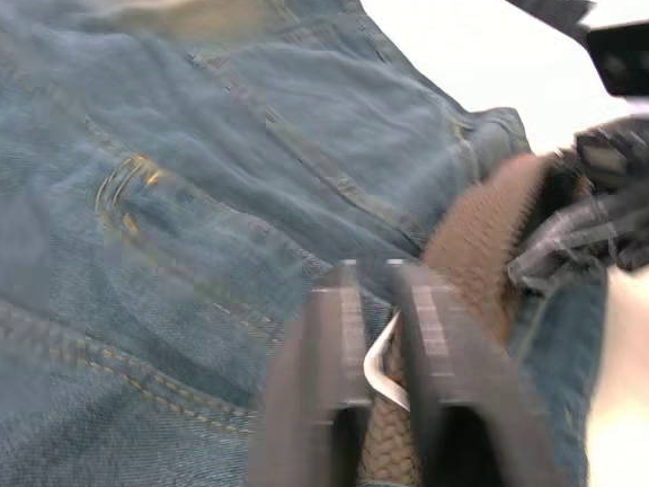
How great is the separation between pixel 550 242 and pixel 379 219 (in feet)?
0.277

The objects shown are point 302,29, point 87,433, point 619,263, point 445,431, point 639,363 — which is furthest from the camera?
point 302,29

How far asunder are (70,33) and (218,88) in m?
0.081

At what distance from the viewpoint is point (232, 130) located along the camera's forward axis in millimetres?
235

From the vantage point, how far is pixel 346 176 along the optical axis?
24.0 cm

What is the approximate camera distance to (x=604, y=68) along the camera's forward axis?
0.625 ft

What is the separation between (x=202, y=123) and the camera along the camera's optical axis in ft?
0.756

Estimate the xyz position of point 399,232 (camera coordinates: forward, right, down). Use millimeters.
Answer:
(217, 37, -5)

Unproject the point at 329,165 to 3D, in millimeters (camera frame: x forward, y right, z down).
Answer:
(243, 3, -43)

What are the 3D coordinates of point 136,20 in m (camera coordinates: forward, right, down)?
(0.272, -0.114, -0.135)

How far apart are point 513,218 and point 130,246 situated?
5.64 inches

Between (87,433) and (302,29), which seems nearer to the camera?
(87,433)

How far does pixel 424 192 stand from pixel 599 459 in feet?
0.472

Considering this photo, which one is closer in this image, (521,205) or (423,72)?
(521,205)

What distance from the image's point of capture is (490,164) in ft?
0.861

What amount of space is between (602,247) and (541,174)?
0.036 m

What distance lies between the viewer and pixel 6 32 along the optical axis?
226mm

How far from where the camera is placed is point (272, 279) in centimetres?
17.8

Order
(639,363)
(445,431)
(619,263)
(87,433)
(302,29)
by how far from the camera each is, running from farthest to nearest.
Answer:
(302,29) > (639,363) > (619,263) > (87,433) > (445,431)

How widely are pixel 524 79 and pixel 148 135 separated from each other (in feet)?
1.138

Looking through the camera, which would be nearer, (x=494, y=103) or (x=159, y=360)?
(x=159, y=360)

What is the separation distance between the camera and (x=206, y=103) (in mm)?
243

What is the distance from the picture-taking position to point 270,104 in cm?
26.1
